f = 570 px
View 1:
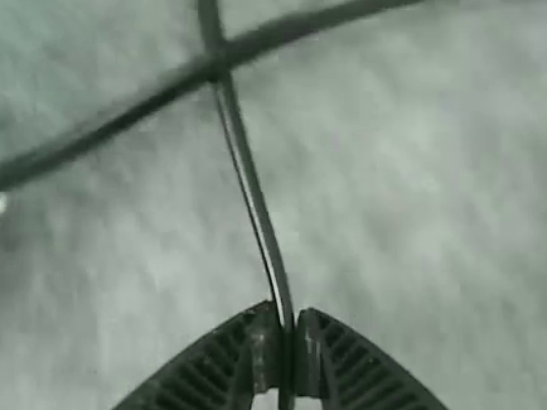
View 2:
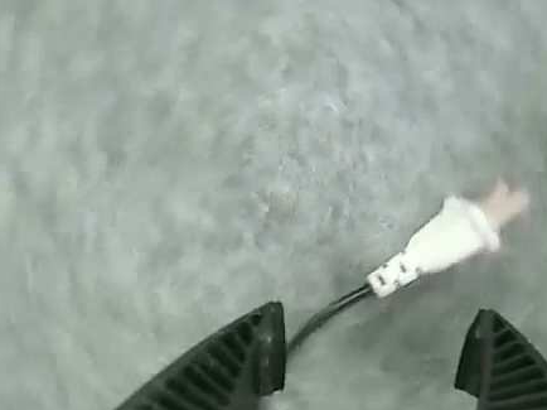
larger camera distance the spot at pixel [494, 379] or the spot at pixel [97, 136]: The spot at pixel [97, 136]
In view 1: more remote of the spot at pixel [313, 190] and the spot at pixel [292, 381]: The spot at pixel [313, 190]
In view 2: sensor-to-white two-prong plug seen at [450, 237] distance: 0.184 m
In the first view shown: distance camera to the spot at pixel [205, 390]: 0.099 m
